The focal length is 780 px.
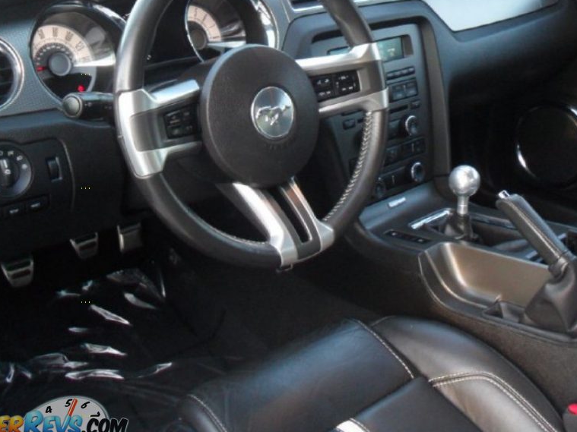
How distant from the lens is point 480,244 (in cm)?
183

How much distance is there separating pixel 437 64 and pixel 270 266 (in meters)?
0.98

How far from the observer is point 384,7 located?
1972mm

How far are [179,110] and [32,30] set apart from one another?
16.8 inches

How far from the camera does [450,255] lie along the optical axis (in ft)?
5.66

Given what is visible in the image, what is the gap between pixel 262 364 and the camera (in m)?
1.48

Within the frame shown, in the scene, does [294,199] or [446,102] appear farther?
[446,102]

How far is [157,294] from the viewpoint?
2307 mm

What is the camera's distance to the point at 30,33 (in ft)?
4.81

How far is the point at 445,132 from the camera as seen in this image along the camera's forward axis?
209 centimetres

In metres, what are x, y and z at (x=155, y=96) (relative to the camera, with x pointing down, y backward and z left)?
(-0.19, -1.22, 0.21)

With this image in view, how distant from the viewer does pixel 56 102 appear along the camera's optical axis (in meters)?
1.50

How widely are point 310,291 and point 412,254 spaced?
1.37 feet

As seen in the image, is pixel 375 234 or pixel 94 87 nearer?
pixel 94 87

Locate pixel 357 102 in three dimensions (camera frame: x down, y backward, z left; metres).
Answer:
(-0.22, -1.48, -0.13)

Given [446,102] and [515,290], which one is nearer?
[515,290]

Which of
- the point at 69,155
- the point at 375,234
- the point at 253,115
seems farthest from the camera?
the point at 375,234

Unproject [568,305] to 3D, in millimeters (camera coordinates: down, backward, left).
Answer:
(164, -1429, -511)

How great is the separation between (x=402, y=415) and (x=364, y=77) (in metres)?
0.62

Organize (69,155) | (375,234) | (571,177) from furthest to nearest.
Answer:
(571,177), (375,234), (69,155)

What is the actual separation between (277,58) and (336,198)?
65cm

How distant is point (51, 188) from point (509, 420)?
3.11ft

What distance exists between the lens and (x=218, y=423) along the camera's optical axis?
52.3 inches
